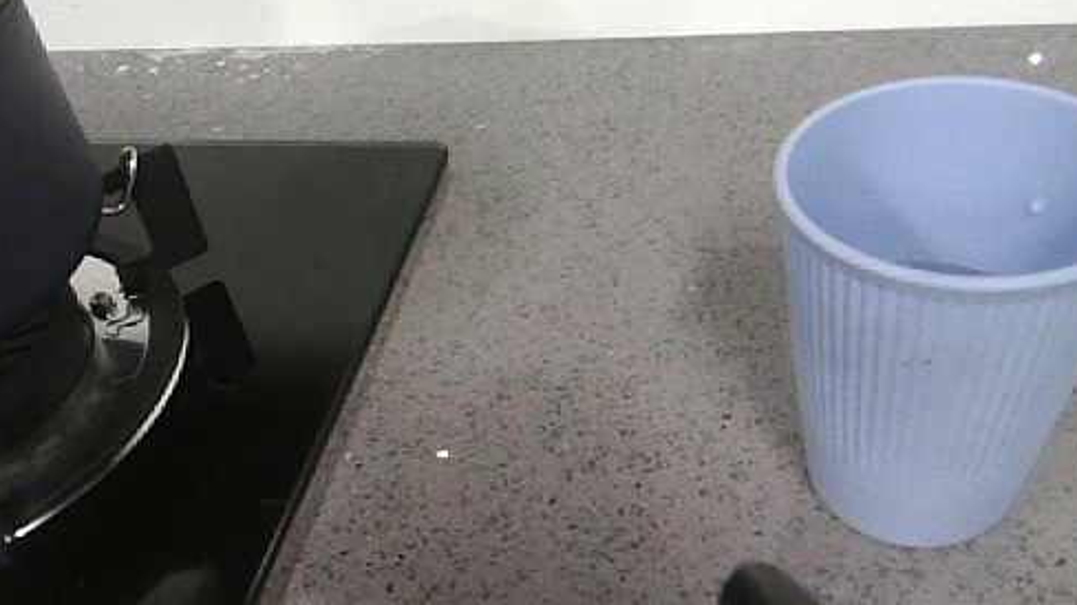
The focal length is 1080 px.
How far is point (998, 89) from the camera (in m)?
0.266
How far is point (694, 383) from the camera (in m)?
0.357
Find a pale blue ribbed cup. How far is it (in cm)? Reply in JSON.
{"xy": [974, 215], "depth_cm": 28.6}
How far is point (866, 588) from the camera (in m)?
0.293
